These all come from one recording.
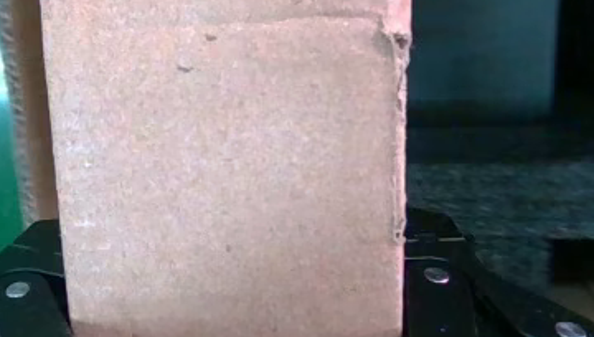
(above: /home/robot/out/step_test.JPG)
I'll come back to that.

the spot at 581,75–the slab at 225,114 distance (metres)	0.453
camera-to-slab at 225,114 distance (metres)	0.111
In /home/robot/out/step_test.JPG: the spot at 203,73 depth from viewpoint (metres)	0.109
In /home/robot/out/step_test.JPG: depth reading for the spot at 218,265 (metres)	0.116
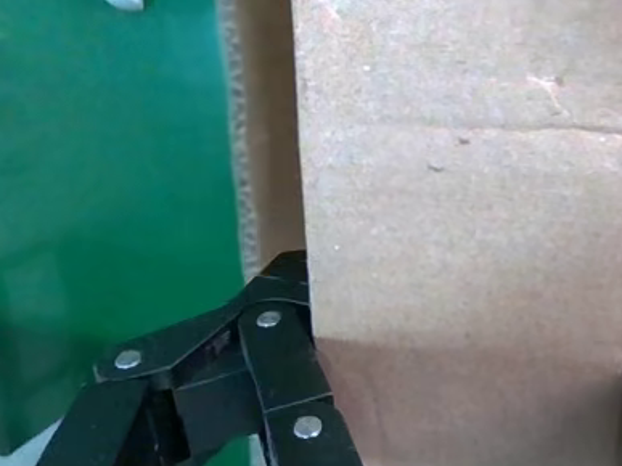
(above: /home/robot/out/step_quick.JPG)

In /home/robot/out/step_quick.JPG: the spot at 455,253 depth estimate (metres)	0.112
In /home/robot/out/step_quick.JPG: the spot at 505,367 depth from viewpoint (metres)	0.117
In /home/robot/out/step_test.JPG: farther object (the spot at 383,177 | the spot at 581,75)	spot at 581,75
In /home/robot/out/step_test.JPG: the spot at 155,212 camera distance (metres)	0.114
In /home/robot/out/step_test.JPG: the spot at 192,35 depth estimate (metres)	0.108
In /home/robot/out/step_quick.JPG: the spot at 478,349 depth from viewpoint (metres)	0.117
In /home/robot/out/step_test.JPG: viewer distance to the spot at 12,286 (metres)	0.119
